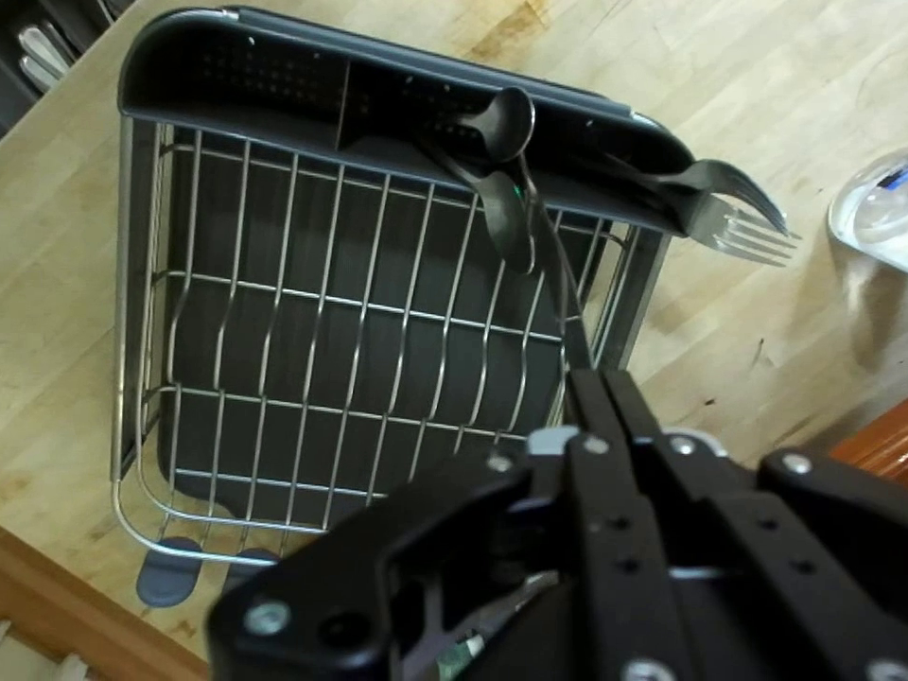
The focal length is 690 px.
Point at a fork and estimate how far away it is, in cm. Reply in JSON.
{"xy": [731, 230], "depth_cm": 37.0}
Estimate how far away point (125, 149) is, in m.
0.375
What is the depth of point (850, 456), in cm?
48.5
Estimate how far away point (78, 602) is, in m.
1.776
